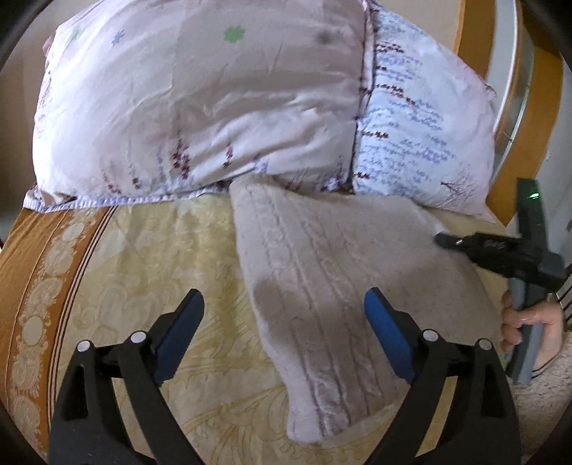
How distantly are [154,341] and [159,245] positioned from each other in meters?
0.17

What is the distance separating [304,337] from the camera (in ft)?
0.37

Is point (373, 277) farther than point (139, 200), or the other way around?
point (139, 200)

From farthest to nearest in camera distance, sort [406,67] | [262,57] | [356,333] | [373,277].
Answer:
[406,67] > [262,57] > [373,277] > [356,333]

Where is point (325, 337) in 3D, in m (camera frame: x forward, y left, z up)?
(0.112, -0.023, -0.059)

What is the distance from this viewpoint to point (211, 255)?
0.673ft

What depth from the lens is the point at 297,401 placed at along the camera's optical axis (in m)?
0.09

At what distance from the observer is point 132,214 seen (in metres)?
0.23

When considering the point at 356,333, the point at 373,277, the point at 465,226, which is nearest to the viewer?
the point at 356,333

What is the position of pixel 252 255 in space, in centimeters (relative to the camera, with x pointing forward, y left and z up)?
(15.9, 2.4, -1.7)

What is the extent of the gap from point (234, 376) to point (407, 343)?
12.2 cm

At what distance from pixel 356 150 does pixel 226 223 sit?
0.22 metres

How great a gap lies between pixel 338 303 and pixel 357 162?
244 mm

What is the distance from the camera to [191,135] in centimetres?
21.1

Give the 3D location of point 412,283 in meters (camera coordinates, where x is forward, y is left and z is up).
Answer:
(0.154, -0.104, -0.041)

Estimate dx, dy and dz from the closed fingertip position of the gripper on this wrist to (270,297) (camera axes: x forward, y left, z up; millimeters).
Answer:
(0, 9, -4)

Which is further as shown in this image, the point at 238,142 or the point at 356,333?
the point at 238,142

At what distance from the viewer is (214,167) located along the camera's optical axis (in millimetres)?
237

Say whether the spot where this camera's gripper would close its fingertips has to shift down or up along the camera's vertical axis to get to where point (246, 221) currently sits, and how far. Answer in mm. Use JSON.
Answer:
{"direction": "up", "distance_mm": 45}

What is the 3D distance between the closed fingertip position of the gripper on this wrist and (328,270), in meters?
0.03

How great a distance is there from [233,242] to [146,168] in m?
0.14

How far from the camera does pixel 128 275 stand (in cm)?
17.3

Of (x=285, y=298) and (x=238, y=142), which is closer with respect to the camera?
(x=285, y=298)

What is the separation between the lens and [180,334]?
8.0cm

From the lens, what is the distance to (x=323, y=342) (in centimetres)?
11.0

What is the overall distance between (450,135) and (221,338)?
42.5 centimetres

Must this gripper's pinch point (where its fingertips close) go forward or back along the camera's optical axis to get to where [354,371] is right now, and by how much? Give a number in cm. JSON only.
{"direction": "back", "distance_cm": 3.1}
